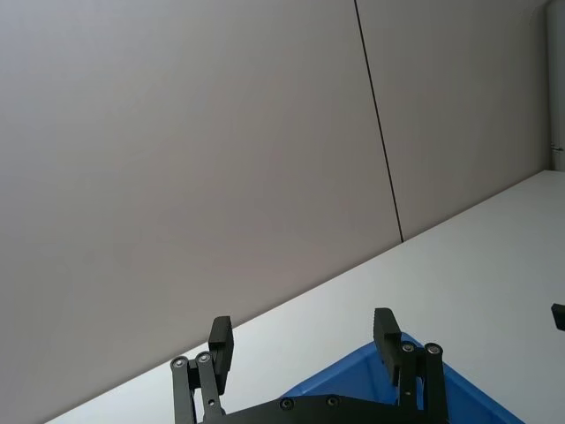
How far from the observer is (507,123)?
72.8 centimetres

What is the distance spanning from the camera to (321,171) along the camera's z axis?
585mm

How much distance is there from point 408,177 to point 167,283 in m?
0.465

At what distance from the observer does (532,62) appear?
71.7cm

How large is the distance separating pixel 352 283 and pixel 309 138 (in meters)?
0.257

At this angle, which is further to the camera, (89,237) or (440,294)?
(440,294)

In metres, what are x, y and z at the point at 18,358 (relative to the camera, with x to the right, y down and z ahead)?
(-0.354, 0.202, 0.461)

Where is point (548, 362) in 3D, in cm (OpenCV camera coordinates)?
(28.0, 16.5, 36.4)

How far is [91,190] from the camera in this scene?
1.503 ft

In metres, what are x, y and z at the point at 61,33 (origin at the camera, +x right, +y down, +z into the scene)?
(-0.267, -0.208, 0.414)

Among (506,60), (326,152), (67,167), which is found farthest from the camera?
(506,60)

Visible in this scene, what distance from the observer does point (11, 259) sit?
1.432 feet

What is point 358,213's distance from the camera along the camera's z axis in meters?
0.633

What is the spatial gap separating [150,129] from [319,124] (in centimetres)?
25.9

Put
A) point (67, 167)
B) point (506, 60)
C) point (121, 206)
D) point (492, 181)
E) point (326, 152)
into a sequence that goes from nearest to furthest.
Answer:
point (67, 167) < point (121, 206) < point (326, 152) < point (506, 60) < point (492, 181)

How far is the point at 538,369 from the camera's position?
360 millimetres

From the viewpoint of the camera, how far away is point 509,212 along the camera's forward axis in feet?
2.213

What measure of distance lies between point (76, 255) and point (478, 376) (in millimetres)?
512

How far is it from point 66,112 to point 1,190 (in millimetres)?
122

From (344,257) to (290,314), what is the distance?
0.150 m

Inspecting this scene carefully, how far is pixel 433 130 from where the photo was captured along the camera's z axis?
658mm

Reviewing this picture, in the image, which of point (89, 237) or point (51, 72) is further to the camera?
point (89, 237)
